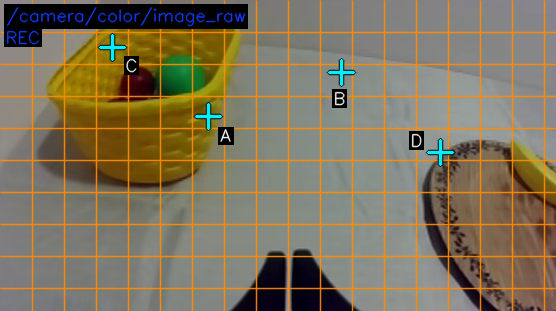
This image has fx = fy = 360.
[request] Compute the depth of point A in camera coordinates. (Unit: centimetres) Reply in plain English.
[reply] The scene depth at point A is 33 cm.
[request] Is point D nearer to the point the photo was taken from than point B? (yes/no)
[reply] Yes.
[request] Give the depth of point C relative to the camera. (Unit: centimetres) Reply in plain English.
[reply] The distance from the camera to point C is 43 cm.
